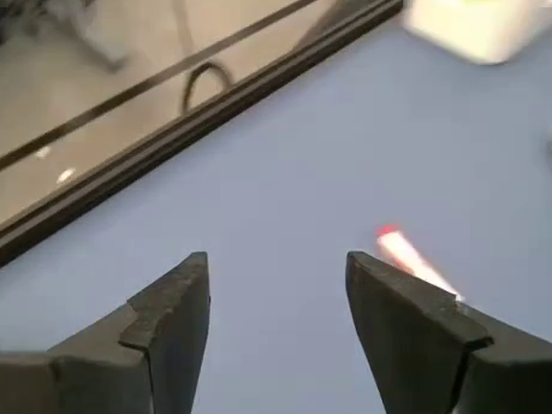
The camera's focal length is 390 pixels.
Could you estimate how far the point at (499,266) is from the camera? Roughly 29.2cm.
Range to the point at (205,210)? Roughly 30.7cm.
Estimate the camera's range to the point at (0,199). Roughly 133.0cm.
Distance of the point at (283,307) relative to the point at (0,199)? Roughly 147.2cm.
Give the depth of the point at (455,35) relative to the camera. Roughly 44.0cm.
